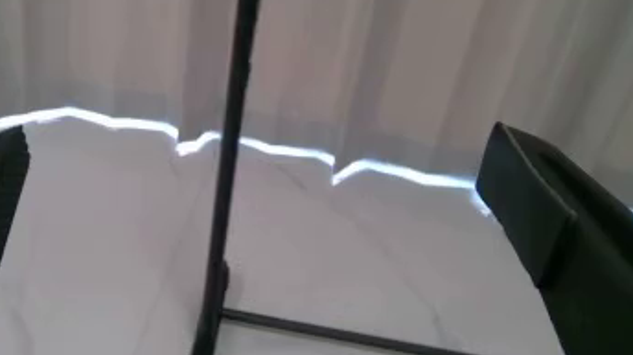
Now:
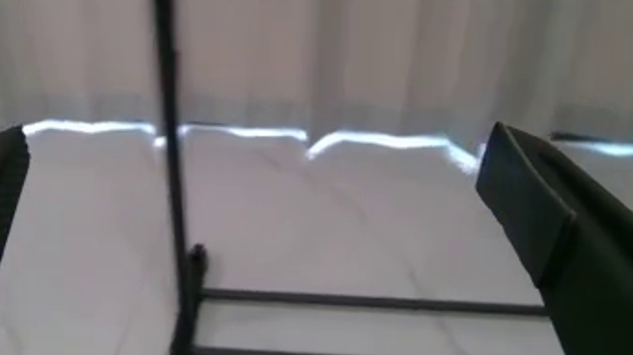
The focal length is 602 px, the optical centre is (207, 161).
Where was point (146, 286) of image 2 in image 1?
[163, 297]
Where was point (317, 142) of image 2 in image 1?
[344, 168]
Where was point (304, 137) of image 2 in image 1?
[332, 161]
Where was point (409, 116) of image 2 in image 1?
[440, 154]
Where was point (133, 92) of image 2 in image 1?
[160, 92]
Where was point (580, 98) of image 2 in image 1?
[614, 160]
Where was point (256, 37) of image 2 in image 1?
[296, 53]
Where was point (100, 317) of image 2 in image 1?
[114, 325]
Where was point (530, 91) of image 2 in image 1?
[568, 146]
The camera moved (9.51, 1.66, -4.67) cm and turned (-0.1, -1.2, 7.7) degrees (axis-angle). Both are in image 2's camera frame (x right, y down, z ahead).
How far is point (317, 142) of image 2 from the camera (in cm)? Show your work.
In image 1: (344, 168)
Lens distortion: small
With the camera's turn undone = (344, 168) rotated by (0.1, 1.2, -7.7) degrees = (357, 148)
Shift in x = 357 - 317 = 40 px
Pixels from centre = 357 - 207 = 150 px
Depth = (focal length · move right - pixels from centre · move ahead) / shift = (602 · 9.51 - 150 · (-4.67)) / 40 = (5725.02 - (-700.5)) / 40 = 6425.52 / 40 = 160.6 cm
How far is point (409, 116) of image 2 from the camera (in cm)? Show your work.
In image 1: (440, 154)
Lens distortion: small
With the camera's turn undone = (440, 154) rotated by (0.1, 1.2, -7.7) degrees = (451, 121)
Shift in x = 451 - 409 = 42 px
Pixels from centre = 451 - 207 = 244 px
Depth = (focal length · move right - pixels from centre · move ahead) / shift = (602 · 9.51 - 244 · (-4.67)) / 42 = (5725.02 - (-1139.48)) / 42 = 6864.5 / 42 = 163.4 cm
